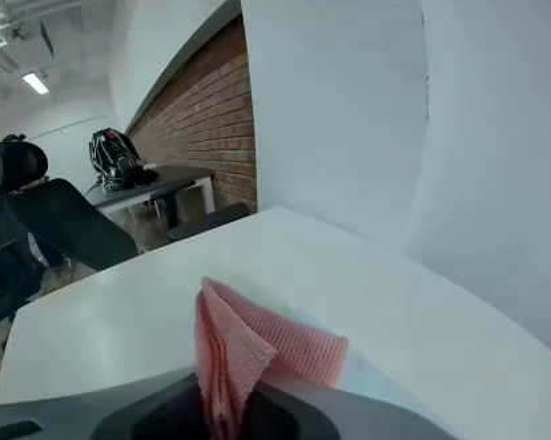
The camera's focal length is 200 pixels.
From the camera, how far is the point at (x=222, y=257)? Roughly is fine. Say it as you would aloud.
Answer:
Three hundred fifteen millimetres.
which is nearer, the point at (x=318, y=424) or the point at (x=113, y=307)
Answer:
The point at (x=318, y=424).
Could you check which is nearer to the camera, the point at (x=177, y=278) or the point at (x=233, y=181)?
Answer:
The point at (x=177, y=278).
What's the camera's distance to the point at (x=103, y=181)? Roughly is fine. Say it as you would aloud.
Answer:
Nine hundred forty-one millimetres.
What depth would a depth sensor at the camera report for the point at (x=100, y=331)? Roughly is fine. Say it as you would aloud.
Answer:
One hundred fifty-seven millimetres.
